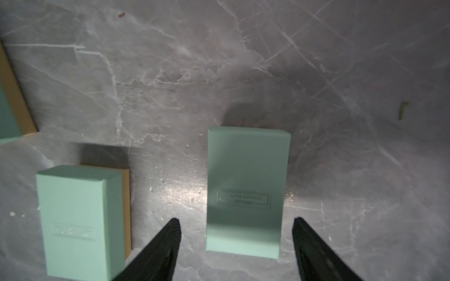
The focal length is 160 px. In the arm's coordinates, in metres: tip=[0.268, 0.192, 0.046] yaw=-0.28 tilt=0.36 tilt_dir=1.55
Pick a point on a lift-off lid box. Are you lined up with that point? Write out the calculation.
Lift-off lid box: at (245, 190)
Where the gripper would land: (233, 219)
Gap right in the image: about 0.007 m
Gap up in the image: about 0.019 m
Image right, in the arm's axes = (cos(yaw), sin(yaw)) = (cos(-0.28), sin(-0.28)) = (0.961, -0.276)
Image up, in the arm's axes = (-sin(yaw), cos(yaw)) = (0.276, 0.961)
Move = gap right * image right + gap up * image up = 0.007 * (0.961, -0.276) + 0.019 * (0.276, 0.961) = (0.012, 0.016) m
Goal = tip + move = (0.268, 0.192) + (0.012, 0.016) = (0.280, 0.208) m
Length of the move = sqrt(0.012^2 + 0.016^2) = 0.02000 m
Lined up (within 0.02 m)? 0.02000 >= 0.02, so no
